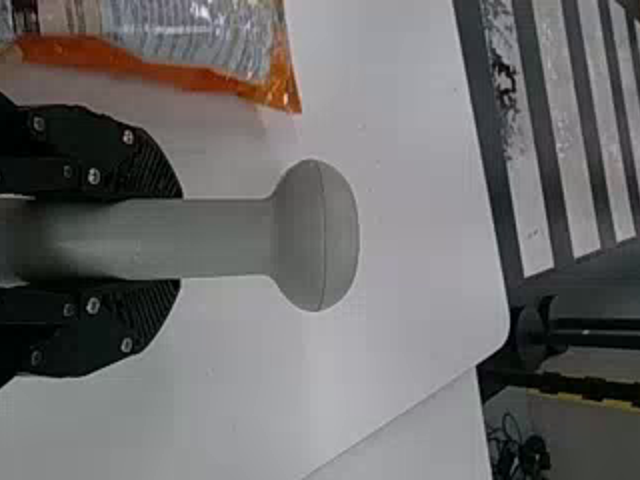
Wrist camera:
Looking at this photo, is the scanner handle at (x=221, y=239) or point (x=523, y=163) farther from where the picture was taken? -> My answer is point (x=523, y=163).
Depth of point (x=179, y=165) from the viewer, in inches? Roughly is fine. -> I'd say 11 inches.
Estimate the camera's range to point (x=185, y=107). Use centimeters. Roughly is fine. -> That's 30 centimeters.
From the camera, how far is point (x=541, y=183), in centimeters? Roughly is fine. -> The depth is 255 centimeters.
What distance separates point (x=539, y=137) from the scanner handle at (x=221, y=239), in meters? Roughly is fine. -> About 2.83 meters.
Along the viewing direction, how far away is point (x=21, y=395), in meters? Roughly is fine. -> Estimated at 0.22 meters.
